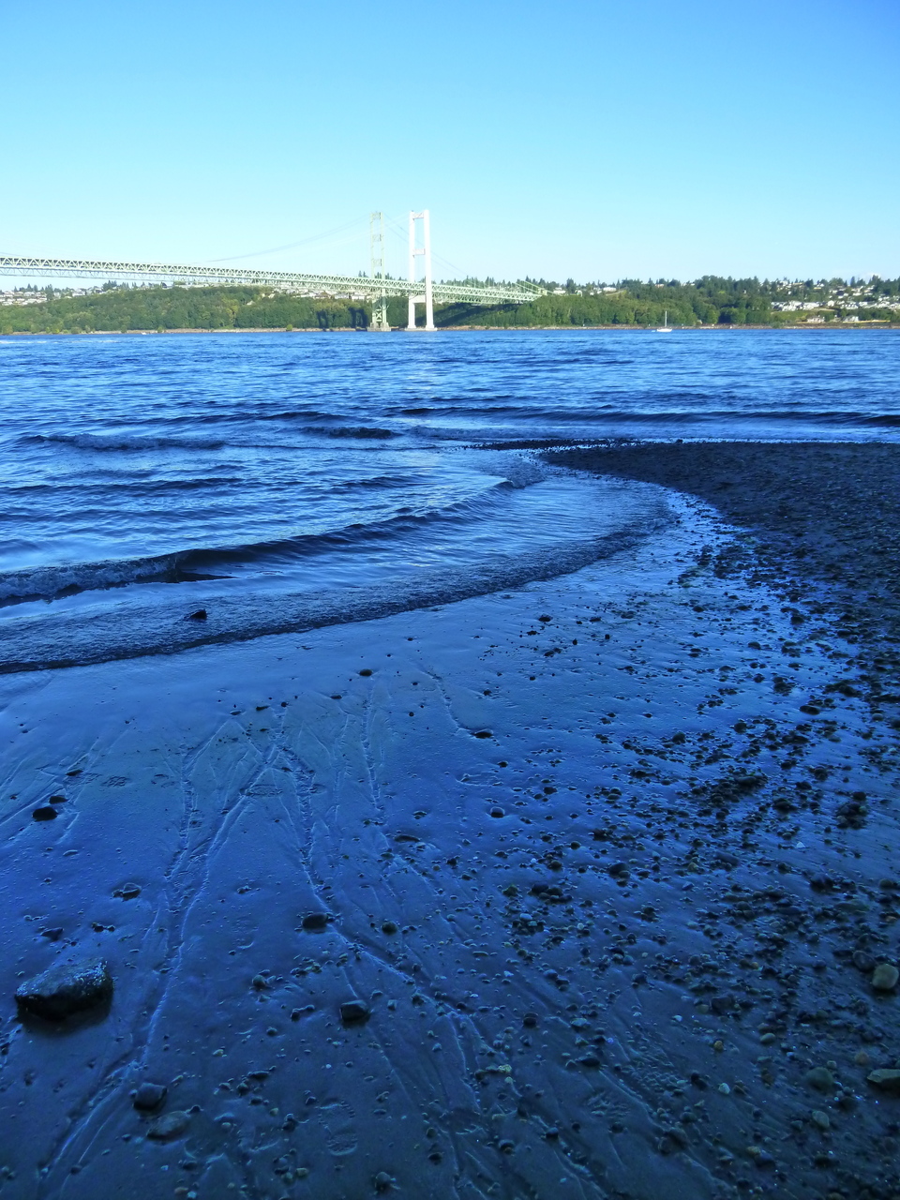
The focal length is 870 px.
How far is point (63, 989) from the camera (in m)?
2.140
